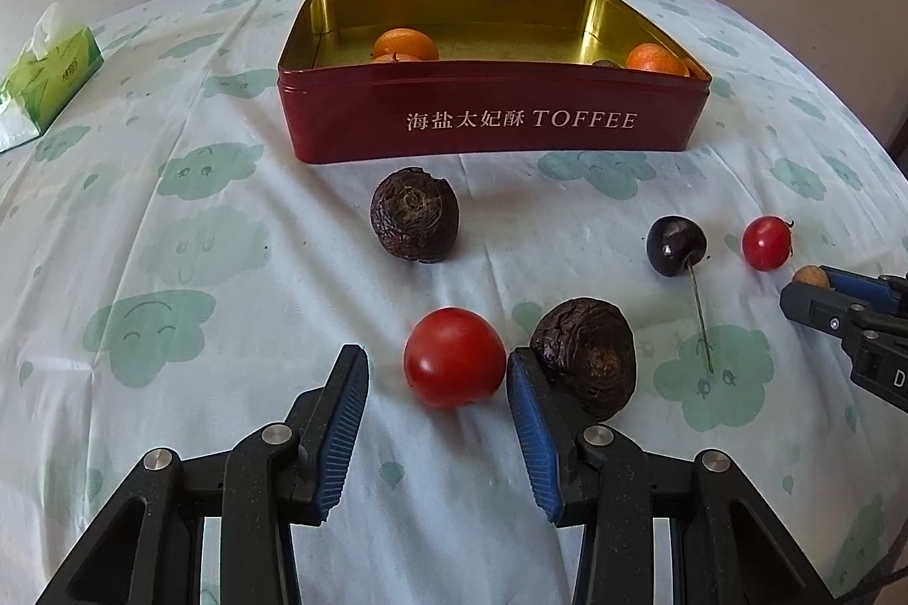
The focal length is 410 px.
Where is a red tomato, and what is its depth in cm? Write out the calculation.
Location: (452, 357)
Edges: (404, 371), (502, 342)
Size in pixels = √((502 − 404)² + (371 − 342)²) = 102 px
Actual size ≈ 3.0 cm
Depth = focal length × actual size / size in pixels = 410 × 3.0 / 102 = 12.1 cm
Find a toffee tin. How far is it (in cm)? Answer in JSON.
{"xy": [492, 118], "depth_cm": 18.8}
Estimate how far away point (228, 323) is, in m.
0.142
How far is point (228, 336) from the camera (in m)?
0.138
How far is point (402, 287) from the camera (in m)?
0.154
